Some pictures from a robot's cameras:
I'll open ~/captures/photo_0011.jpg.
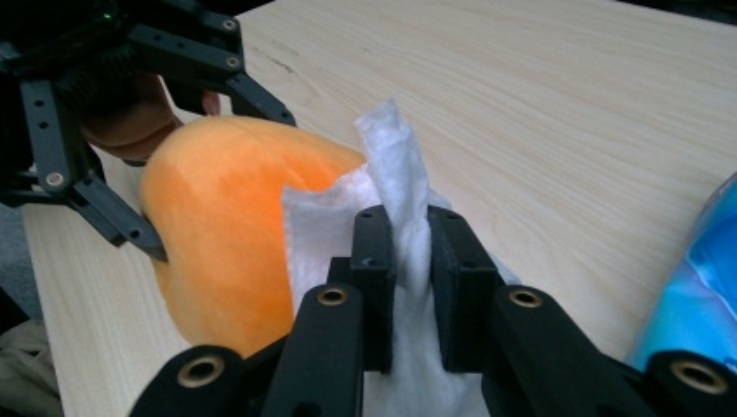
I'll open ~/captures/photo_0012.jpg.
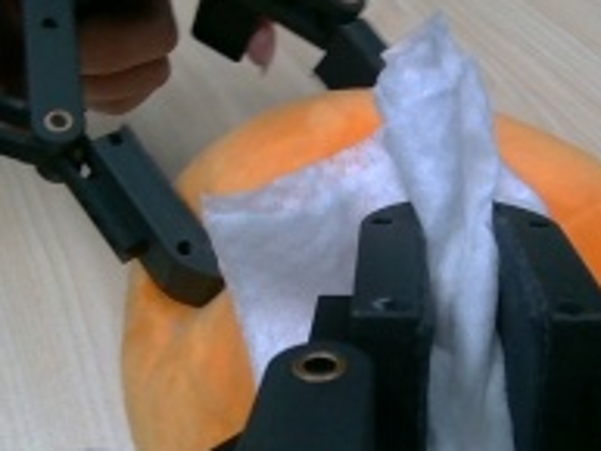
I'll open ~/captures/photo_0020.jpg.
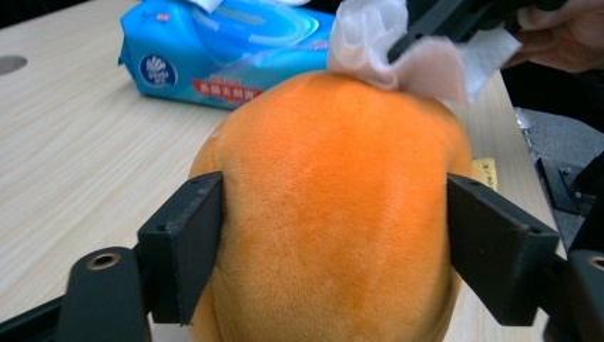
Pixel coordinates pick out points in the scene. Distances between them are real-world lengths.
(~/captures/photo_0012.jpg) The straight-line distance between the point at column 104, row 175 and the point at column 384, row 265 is 8 cm.
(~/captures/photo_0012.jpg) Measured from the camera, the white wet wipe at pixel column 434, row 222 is 9 cm away.
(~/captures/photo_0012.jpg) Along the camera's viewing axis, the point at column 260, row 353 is 10 cm out.
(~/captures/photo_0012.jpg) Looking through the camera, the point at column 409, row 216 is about 10 cm away.
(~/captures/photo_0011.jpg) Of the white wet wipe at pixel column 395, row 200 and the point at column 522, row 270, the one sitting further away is the point at column 522, row 270.
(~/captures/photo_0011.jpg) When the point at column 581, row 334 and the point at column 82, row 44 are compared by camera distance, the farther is the point at column 82, row 44.
